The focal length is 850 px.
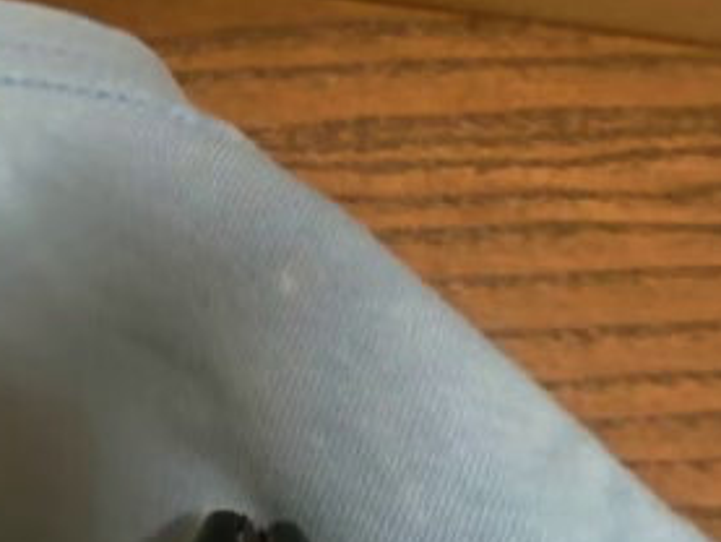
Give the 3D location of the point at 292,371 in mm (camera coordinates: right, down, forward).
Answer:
(-9, 13, 106)

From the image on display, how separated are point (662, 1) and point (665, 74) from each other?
1.5cm

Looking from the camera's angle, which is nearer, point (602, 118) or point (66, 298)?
point (66, 298)

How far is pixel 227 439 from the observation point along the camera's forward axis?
0.105 m

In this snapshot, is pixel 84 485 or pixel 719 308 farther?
pixel 719 308

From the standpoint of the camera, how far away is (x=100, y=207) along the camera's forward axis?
0.108m

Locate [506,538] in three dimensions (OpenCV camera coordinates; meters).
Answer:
(0.017, 0.032, 0.104)

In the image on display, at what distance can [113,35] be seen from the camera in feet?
0.378

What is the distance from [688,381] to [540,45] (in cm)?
5.6

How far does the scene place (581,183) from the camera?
0.132m

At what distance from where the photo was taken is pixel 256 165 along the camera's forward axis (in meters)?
0.112

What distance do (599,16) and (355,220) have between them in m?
0.052

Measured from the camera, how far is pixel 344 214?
4.47 inches

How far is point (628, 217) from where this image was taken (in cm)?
13.3

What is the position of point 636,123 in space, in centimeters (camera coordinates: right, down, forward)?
(4.3, -2.3, 13.9)

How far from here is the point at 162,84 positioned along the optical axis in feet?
0.378

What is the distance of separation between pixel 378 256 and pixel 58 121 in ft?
0.152

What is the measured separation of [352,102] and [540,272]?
0.121ft

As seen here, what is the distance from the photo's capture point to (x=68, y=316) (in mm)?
106

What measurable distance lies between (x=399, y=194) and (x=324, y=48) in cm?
2.6

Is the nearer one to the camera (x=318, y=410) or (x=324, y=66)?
(x=318, y=410)
